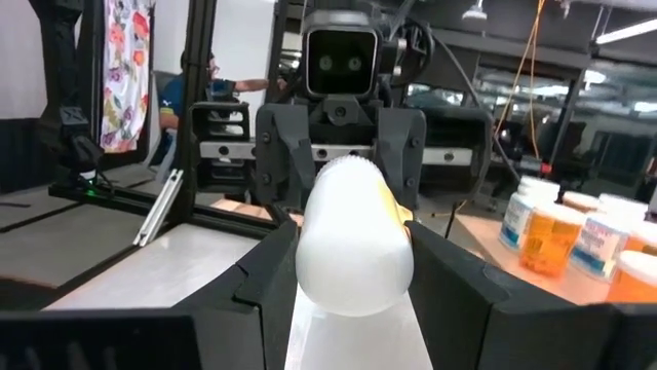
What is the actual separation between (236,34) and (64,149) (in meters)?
2.952

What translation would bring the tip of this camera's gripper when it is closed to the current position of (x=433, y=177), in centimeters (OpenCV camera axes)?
(6.1, -2.2, 11.2)

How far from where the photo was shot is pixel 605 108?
370.1 centimetres

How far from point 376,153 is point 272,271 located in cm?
12.2

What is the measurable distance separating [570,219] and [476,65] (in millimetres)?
4028

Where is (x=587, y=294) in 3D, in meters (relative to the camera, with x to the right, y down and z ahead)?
(0.244, 0.104, 0.307)

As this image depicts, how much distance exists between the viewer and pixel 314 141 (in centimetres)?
21.1

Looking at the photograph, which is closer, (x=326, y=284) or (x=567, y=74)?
(x=326, y=284)

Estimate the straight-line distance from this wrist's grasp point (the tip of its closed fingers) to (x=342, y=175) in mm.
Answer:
32

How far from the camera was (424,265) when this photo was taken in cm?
8.6

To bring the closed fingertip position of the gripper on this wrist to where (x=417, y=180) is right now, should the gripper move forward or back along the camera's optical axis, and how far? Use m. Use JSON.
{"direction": "forward", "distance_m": 0.079}

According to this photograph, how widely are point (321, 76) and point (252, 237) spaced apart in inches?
19.27

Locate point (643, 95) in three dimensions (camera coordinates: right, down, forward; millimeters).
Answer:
(3495, -961, 3633)

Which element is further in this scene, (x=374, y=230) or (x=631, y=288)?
(x=631, y=288)

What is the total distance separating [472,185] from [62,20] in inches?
29.70

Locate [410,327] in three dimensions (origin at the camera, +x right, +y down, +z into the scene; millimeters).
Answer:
(117, 202, 463)

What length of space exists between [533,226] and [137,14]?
152.09 inches

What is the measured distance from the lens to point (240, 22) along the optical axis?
3.218 meters

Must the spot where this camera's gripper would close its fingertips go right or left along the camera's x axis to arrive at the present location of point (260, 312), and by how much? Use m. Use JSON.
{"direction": "left", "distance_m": 0.022}

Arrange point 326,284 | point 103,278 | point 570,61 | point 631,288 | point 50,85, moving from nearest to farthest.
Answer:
point 326,284
point 631,288
point 103,278
point 50,85
point 570,61

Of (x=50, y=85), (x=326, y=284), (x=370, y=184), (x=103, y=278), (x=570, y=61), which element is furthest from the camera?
(x=570, y=61)

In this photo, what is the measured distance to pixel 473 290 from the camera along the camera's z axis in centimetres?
6.4

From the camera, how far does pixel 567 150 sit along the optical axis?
3831 millimetres

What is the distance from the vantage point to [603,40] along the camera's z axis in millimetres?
3584

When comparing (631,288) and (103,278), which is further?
(103,278)

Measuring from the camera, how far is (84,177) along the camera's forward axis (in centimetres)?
68.1

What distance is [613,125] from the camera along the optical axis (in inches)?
146.50
